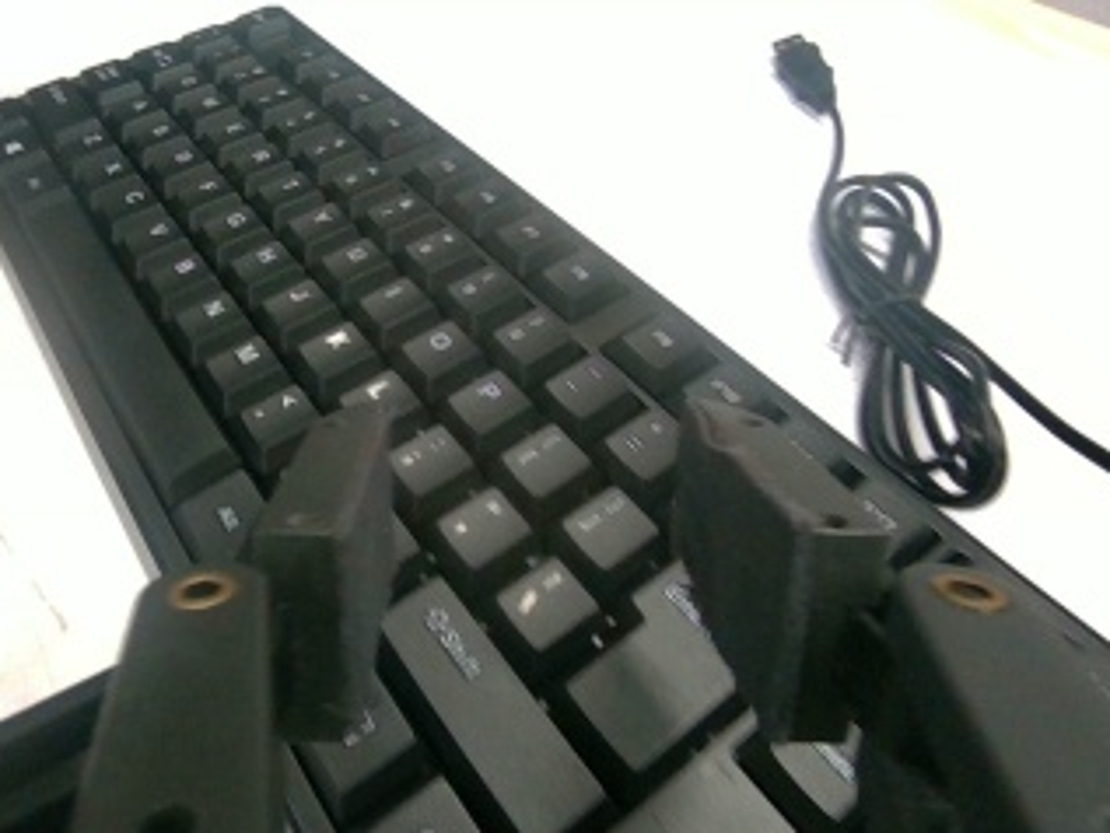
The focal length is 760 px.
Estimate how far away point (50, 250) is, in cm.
20.3
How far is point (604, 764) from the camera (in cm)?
12.0
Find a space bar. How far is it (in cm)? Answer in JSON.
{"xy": [183, 449], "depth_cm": 15.9}
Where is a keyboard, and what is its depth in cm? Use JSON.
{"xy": [285, 264], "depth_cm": 19.2}
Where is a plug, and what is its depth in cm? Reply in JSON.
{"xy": [807, 75], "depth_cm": 27.5}
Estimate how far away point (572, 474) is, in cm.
14.9
